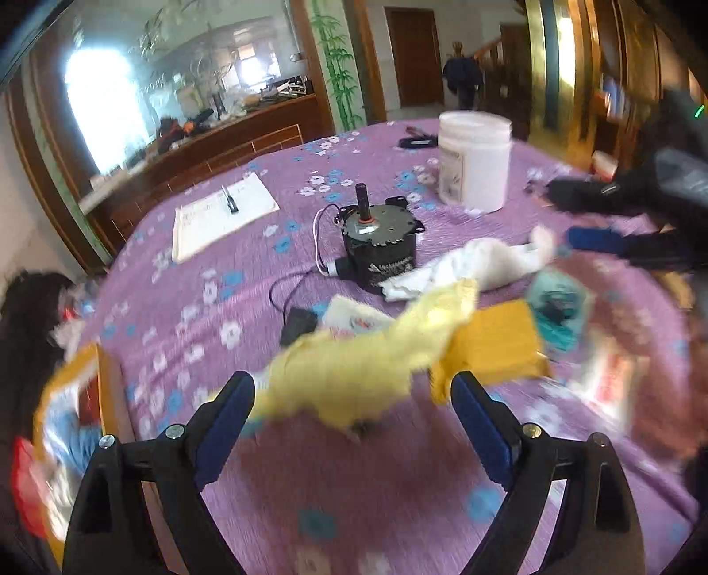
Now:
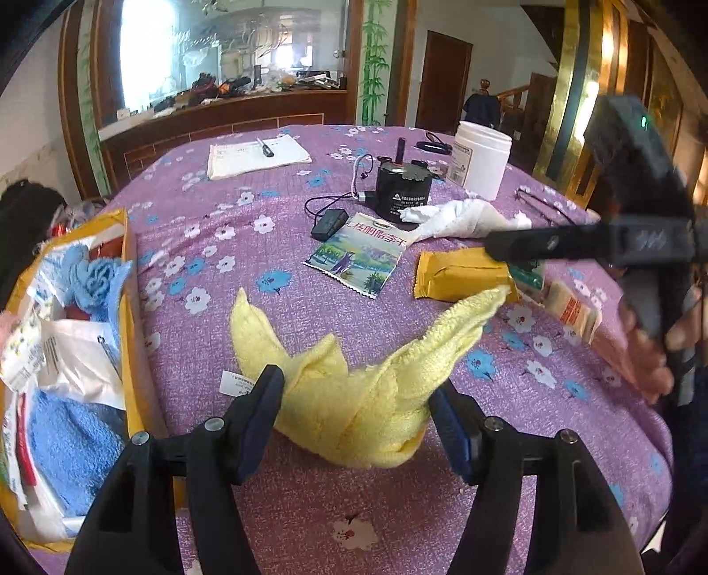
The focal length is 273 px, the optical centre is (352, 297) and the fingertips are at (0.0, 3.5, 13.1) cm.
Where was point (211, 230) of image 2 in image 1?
[179, 353]
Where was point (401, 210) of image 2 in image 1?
[382, 282]
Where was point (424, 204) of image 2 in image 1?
[411, 267]
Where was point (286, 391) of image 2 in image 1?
out of view
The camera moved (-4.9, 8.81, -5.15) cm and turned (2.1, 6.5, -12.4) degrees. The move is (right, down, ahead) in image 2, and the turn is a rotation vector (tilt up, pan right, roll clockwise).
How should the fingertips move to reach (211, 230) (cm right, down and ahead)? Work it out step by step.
Match in image 1: (179, 353)
Lens distortion: too large to triangulate
Estimated depth ≈ 24.0 cm
Right of the camera ≈ -14.1 cm
Down from the camera ≈ -6.7 cm
Offset = (right, down, depth) - fingertips = (-14.1, -6.7, 24.0) - (0.0, 3.5, 13.1) = (-14.1, -10.2, 10.9) cm
Is that point where the fingertips would close? no
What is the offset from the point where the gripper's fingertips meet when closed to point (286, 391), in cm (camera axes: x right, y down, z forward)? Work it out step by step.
Match in image 1: out of view, so can't triangulate
Estimated depth ≈ 11.1 cm
Right of the camera ≈ -2.9 cm
Down from the camera ≈ 4.1 cm
Offset = (right, down, depth) - fingertips = (-2.9, 4.1, 11.1) - (0.0, 3.5, 13.1) = (-2.9, 0.6, -2.0) cm
Is that point where the fingertips would close? maybe
